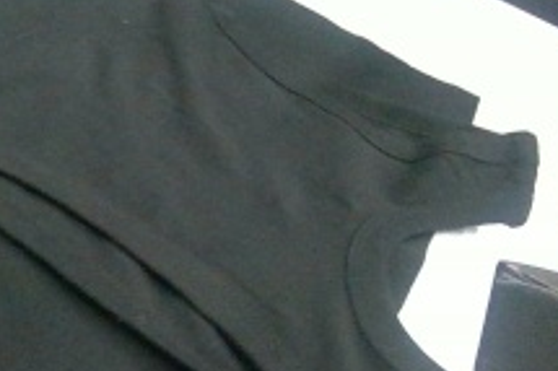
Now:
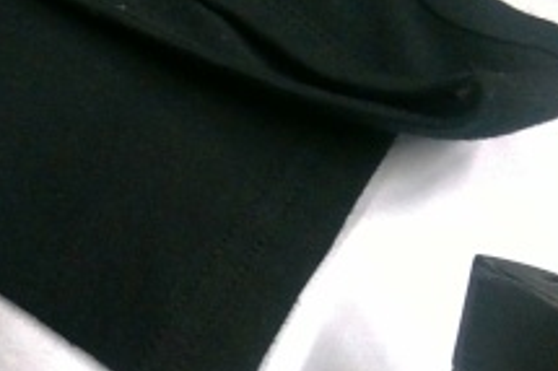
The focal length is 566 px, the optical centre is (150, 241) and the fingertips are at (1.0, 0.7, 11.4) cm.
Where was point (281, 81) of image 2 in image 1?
out of view
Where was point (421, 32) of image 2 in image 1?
[357, 357]
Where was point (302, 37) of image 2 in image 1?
[269, 352]
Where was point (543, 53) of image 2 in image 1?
out of view
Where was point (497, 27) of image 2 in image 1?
[408, 366]
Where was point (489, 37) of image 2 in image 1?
out of view
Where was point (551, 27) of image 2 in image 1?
out of view
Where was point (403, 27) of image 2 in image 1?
[345, 350]
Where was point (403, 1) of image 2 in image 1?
[346, 326]
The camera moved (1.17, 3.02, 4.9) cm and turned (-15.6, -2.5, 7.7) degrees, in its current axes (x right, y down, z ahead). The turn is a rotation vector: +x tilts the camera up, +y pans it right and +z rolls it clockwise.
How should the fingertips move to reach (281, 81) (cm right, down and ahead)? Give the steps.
In image 1: out of view, so can't triangulate
Depth ≈ 12.3 cm
Right of the camera = (x - centre x) · depth / focal length = (281 - 150) · 12.3 / 566 = 2.8 cm
Down from the camera = (y - centre y) · depth / focal length = (81 - 241) · 12.3 / 566 = -3.5 cm
Offset = (right, down, depth) - fingertips = (2.8, -3.5, 12.3) - (1.0, 0.7, 11.4) = (1.8, -4.2, 0.9) cm
If I closed now, would that point be between the fingertips? no
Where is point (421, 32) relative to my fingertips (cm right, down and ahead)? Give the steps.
In image 1: (357, 357)
Lens distortion: small
Corrected for the turn = (357, 357) rotated by (15.6, 2.5, -7.7) degrees = (386, 172)
Shift in y = 172 - 32 = 140 px
Pixels from centre = 172 - 241 = -69 px
Depth = (focal length · move down - pixels from centre · move ahead) / shift = (566 · 3.02 - (-69) · 4.9) / 140 = (1709.32 - (-338.1)) / 140 = 2047.42 / 140 = 14.6 cm
Right of the camera ≈ 7.1 cm
Down from the camera ≈ -5.5 cm
Offset = (right, down, depth) - fingertips = (7.1, -5.5, 14.6) - (1.0, 0.7, 11.4) = (6.1, -6.2, 3.2) cm
If I closed now, would that point be between the fingertips? no
